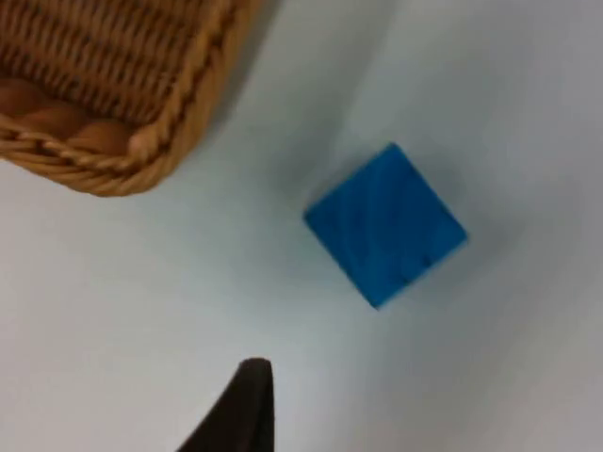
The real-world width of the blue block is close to 0.049 meters.
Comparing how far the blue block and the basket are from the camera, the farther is the basket.
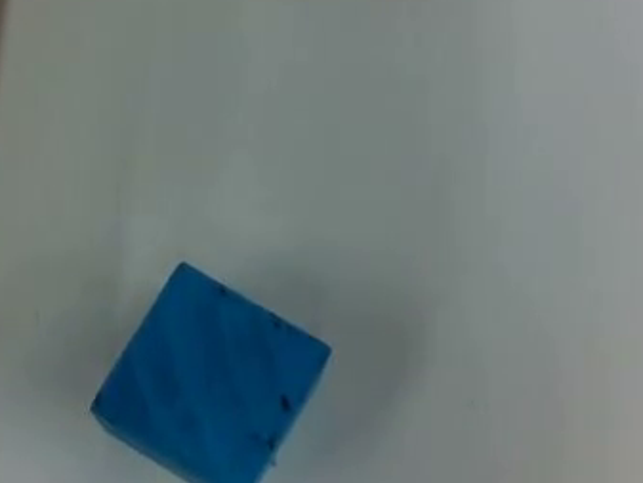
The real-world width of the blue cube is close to 0.050 meters.
